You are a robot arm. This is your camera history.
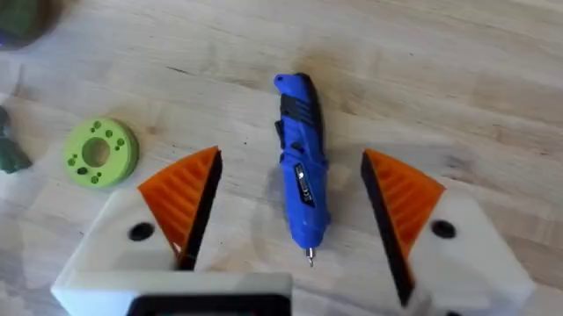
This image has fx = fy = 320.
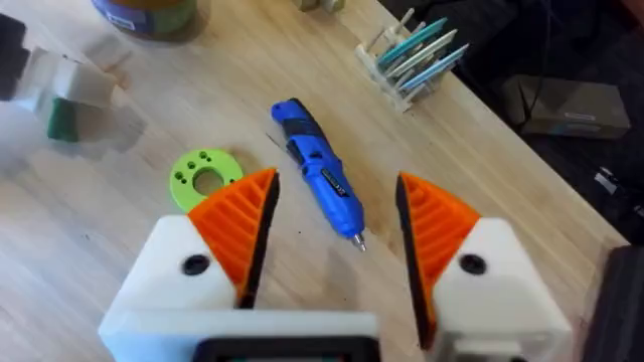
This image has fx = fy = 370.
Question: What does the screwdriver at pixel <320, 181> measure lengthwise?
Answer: Approx. 0.219 m

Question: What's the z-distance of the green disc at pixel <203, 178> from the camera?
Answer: Approx. 0.470 m

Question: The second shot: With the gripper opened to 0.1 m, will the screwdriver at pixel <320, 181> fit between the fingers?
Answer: Yes

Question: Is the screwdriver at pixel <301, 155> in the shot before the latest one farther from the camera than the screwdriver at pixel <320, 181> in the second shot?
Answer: No

